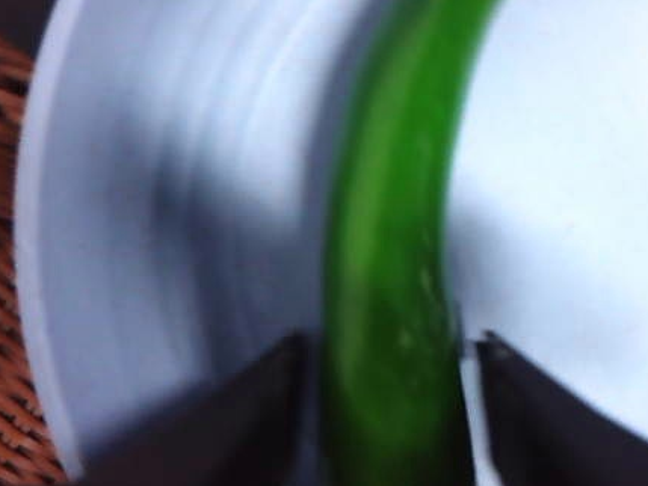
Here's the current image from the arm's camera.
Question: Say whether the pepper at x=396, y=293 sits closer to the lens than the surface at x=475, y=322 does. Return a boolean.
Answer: True

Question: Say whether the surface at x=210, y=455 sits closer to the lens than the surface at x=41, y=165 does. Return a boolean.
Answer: True

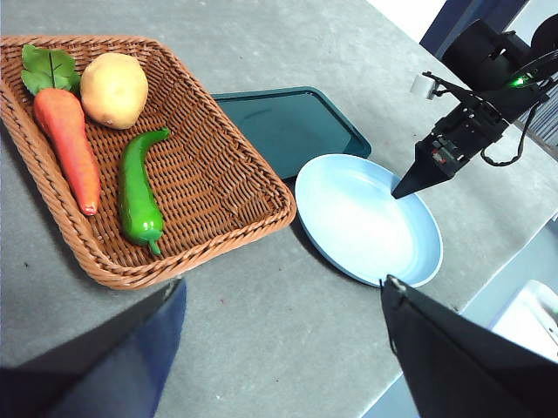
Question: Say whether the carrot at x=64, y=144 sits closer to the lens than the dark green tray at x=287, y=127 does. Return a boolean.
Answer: True

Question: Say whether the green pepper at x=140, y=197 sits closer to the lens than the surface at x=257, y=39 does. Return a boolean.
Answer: True

